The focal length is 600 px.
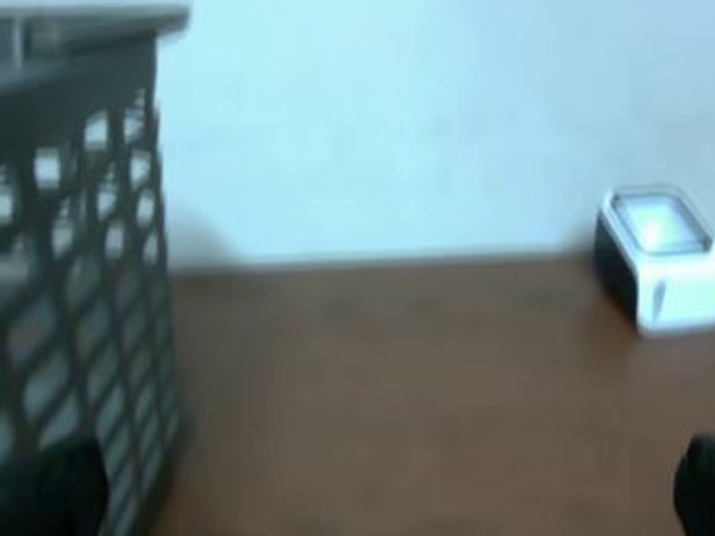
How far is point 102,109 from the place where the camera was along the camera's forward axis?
0.25m

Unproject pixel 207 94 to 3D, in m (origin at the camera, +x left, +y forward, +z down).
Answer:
(0.143, 0.578, -0.166)

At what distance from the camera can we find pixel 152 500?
0.35 m

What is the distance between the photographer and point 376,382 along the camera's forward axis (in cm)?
46.9

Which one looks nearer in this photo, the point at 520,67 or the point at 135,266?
the point at 135,266

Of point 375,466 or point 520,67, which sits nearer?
point 375,466

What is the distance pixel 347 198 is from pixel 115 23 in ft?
1.25

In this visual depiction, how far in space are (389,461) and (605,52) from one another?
426mm

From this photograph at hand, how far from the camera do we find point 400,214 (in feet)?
2.07

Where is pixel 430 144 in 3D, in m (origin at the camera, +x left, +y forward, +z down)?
(-0.073, 0.596, -0.124)

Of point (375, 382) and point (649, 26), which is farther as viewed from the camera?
point (649, 26)

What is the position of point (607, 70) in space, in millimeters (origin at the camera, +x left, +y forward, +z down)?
(-241, 561, -191)

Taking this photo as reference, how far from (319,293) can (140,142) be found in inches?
12.74

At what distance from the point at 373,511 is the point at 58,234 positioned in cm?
24.1

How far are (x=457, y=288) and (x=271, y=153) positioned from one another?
0.23 meters

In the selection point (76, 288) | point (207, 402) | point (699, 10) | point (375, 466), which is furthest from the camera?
point (699, 10)

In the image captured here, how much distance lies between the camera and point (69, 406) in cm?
23.8

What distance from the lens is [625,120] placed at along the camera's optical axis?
1.910 feet

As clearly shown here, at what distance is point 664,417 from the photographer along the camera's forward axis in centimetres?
41.4

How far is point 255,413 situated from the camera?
1.461 feet

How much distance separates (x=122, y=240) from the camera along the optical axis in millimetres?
280

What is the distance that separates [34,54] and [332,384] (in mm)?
318

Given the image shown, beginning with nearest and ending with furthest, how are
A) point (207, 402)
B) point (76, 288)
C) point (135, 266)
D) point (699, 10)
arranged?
point (76, 288), point (135, 266), point (207, 402), point (699, 10)
